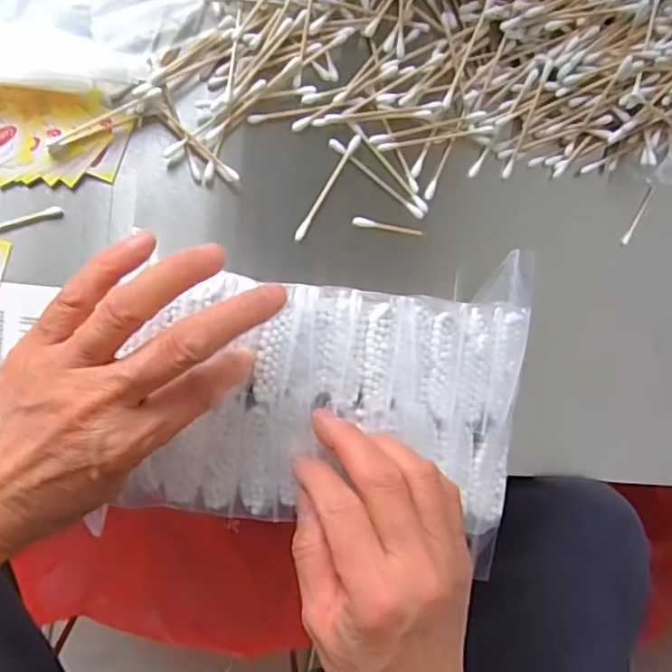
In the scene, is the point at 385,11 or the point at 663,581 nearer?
the point at 385,11

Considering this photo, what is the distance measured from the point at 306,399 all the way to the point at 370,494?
6.4cm

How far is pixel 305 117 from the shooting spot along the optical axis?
387 millimetres

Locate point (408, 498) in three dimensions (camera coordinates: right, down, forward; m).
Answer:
(0.032, 0.072, 0.281)

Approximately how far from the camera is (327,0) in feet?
1.25

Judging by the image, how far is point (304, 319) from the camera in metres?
0.32

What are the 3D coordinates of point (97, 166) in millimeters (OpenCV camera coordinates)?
(-140, -99, 373)

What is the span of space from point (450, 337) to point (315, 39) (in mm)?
200

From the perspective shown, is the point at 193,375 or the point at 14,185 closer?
the point at 193,375

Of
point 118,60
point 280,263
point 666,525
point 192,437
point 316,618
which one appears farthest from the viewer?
point 666,525

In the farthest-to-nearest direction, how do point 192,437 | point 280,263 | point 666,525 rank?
point 666,525 → point 280,263 → point 192,437

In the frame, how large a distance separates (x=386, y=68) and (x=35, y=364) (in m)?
0.27

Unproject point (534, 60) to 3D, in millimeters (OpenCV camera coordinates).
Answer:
(121, -168, 392)

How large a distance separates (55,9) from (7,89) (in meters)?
0.05

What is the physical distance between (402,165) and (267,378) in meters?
0.17

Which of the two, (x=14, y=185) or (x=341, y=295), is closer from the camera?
(x=341, y=295)

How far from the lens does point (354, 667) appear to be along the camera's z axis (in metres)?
0.27

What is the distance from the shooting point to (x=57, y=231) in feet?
1.24

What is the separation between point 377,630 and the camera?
258mm

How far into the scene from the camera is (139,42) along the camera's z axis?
375 mm

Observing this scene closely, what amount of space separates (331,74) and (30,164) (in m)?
0.18

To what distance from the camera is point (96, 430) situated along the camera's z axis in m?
0.24

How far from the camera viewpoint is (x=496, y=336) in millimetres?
335
